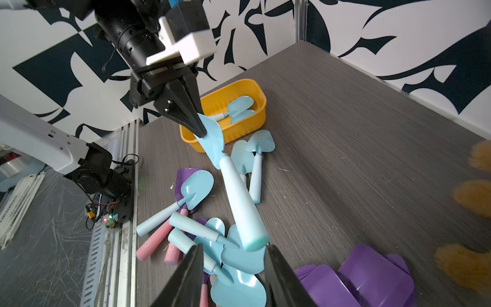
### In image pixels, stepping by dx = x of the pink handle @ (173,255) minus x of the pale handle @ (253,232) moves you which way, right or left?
Left.

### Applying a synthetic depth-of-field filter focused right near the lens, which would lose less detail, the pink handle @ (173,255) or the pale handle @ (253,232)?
The pale handle.

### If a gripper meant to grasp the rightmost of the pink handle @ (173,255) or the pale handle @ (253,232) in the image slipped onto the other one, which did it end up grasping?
The pink handle.

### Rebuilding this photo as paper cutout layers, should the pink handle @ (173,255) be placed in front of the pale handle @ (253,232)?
No.

